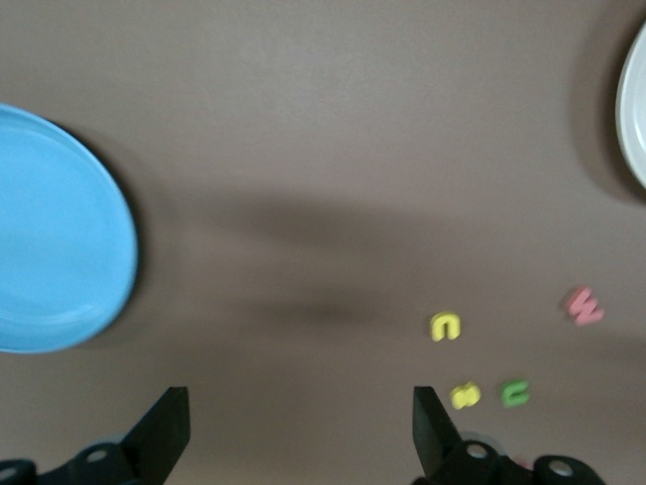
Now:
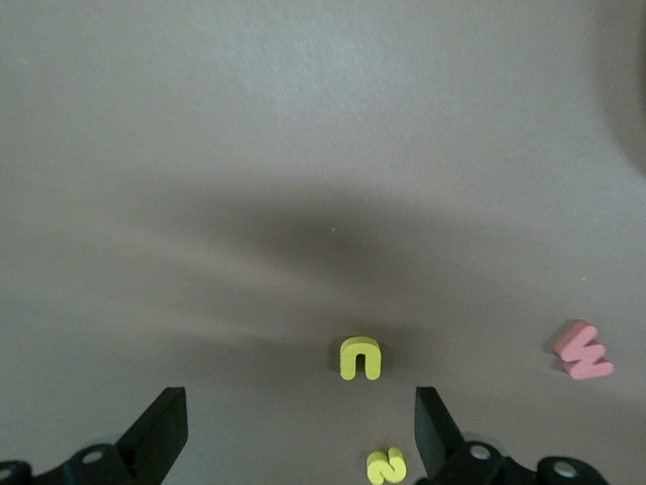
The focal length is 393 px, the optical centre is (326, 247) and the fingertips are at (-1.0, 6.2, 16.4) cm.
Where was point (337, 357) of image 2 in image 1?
[428, 327]
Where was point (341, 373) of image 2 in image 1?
[432, 337]
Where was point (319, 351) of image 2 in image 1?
[414, 323]
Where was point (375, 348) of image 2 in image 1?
[454, 318]
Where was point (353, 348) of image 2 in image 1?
[440, 320]
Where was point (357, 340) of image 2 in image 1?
[442, 314]
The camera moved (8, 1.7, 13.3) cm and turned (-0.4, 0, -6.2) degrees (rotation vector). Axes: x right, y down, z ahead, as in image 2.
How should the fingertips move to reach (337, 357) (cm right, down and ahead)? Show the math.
In image 1: (428, 327)
Lens distortion: small
Corrected for the turn = (428, 327) rotated by (0.4, 0, 6.2) degrees = (419, 335)
Parallax in x = 419 - 337 = 82 px
Pixels from centre = 419 - 326 = 93 px
Depth = (focal length × move right - pixels from centre × move ahead) / parallax = (393 × 8 - 93 × 13.3) / 82 = (3144 - 1236.9) / 82 = 1907.1 / 82 = 23.3 cm
Right of the camera = (x - centre x) × depth / focal length = (337 - 326) × 23.3 / 393 = 0.7 cm
Down from the camera = (y - centre y) × depth / focal length = (357 - 247) × 23.3 / 393 = 6.5 cm
From the fingertips = (right, down, depth) - fingertips = (0.7, 6.5, 23.3) - (-1.0, 6.2, 16.4) = (1.7, 0.3, 6.9) cm
Is that point where the fingertips would close? no
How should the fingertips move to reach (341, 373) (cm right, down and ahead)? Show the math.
In image 1: (432, 337)
Lens distortion: small
Corrected for the turn = (432, 337) rotated by (0.4, 0, 6.2) degrees = (422, 345)
Parallax in x = 422 - 341 = 81 px
Pixels from centre = 422 - 326 = 96 px
Depth = (focal length × move right - pixels from centre × move ahead) / parallax = (393 × 8 - 96 × 13.3) / 81 = (3144 - 1276.8) / 81 = 1867.2 / 81 = 23.1 cm
Right of the camera = (x - centre x) × depth / focal length = (341 - 326) × 23.1 / 393 = 0.9 cm
Down from the camera = (y - centre y) × depth / focal length = (373 - 247) × 23.1 / 393 = 7.4 cm
From the fingertips = (right, down, depth) - fingertips = (0.9, 7.4, 23.1) - (-1.0, 6.2, 16.4) = (1.9, 1.2, 6.7) cm
Is that point where the fingertips would close? no
